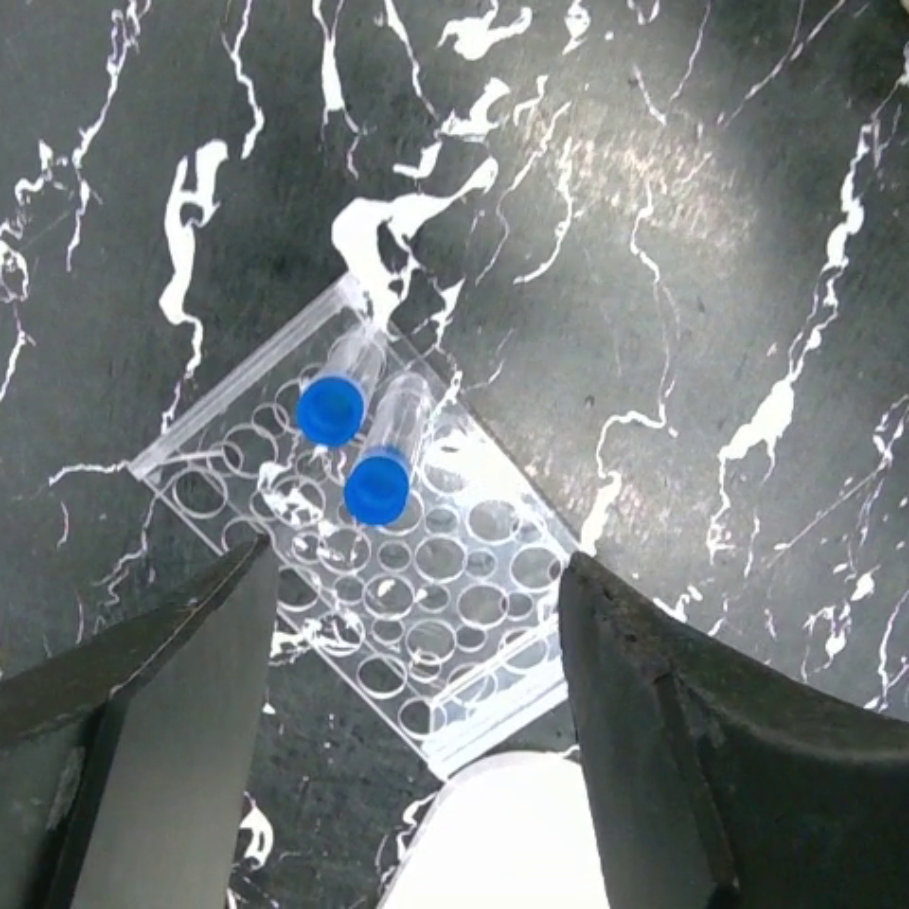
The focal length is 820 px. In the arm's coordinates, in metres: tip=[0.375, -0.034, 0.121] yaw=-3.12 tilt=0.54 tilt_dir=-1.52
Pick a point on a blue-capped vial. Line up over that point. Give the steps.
Blue-capped vial: pixel (381, 474)
Going straight down, the gripper lands at: (422, 415)
Gap right in the picture ≈ -0.006 m
Gap up in the picture ≈ 0.010 m, after correcting for the viewing angle (in raw pixels, the point is below the landing spot)
Picture right, in the arm's axes = (cos(yaw), sin(yaw)) = (cos(-3.12), sin(-3.12)) = (-1.000, -0.022)
Picture up, in the arm's axes = (-sin(yaw), cos(yaw)) = (0.022, -1.000)
Move = gap right · picture right + gap up · picture up = -0.006 · (-1.000, -0.022) + 0.010 · (0.022, -1.000) = (0.006, -0.010) m
Goal = tip + move = (0.375, -0.034) + (0.006, -0.010) = (0.381, -0.044) m
Length of the move = √(0.006² + (-0.010)²) = 0.012 m
Lined up to begin with (within 0.02 m)? 0.012 < 0.02, so yes
